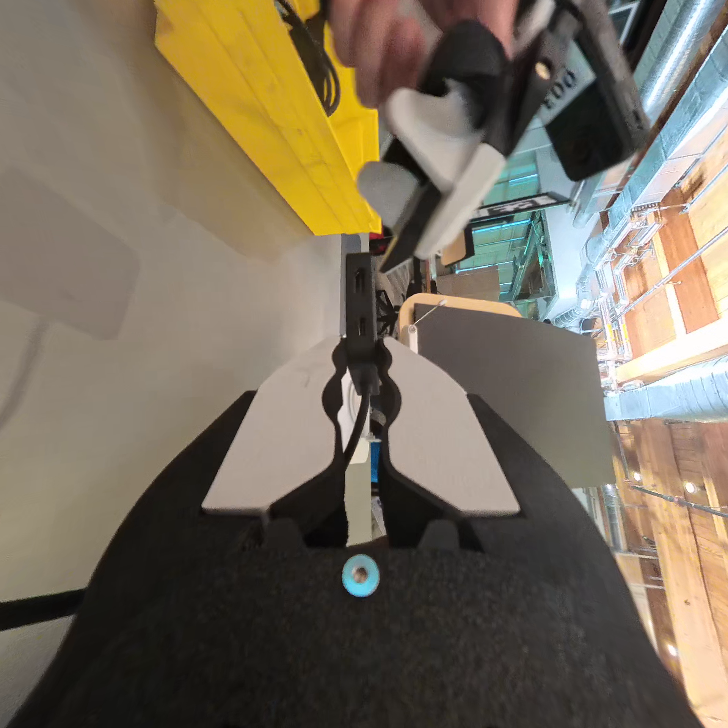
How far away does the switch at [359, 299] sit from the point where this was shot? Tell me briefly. Depth: 14 cm.
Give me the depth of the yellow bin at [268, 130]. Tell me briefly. Somewhere near 29 cm.
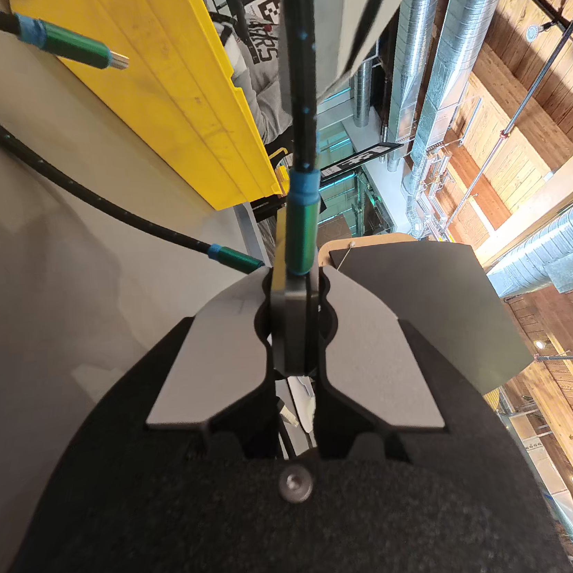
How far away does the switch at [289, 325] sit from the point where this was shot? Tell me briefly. Depth: 10 cm.
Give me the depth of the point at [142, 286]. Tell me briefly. Somewhere near 19 cm.
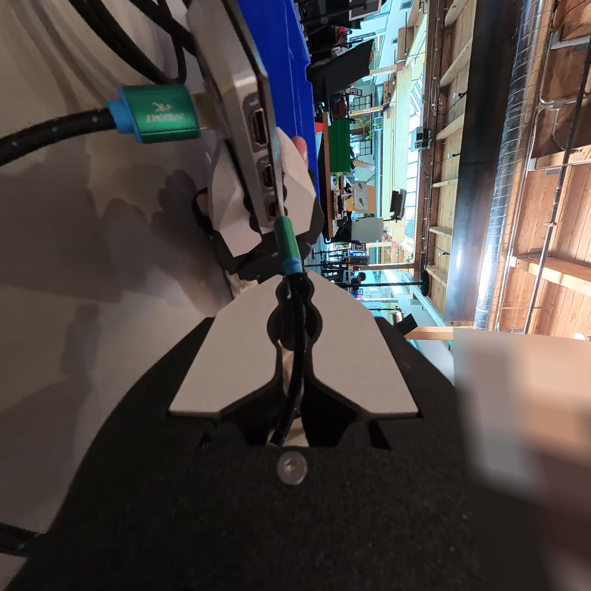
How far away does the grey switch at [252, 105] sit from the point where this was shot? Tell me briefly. Depth: 9 cm.
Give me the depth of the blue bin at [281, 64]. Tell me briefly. Somewhere near 29 cm.
